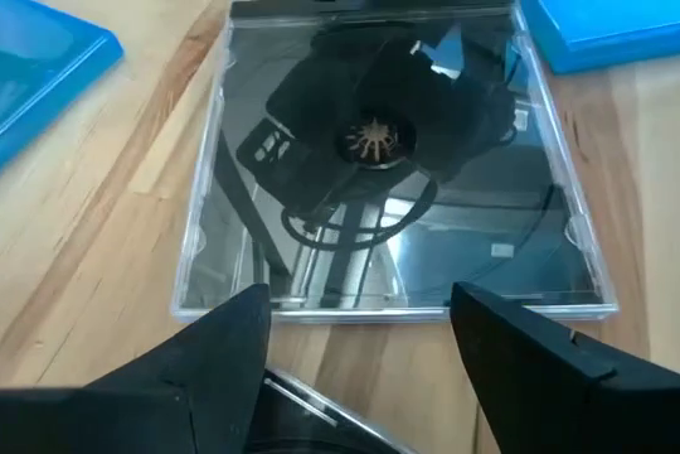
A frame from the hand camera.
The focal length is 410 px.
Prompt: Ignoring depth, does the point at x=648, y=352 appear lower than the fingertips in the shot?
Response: Yes.

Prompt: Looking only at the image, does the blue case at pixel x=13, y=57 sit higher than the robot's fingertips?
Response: Yes.

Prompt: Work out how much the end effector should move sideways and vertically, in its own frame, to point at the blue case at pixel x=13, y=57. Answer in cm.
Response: Go 14.9 centimeters to the left and 6.4 centimeters up.

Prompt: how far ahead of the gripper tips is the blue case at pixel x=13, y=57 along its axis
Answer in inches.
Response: 3.8 inches.

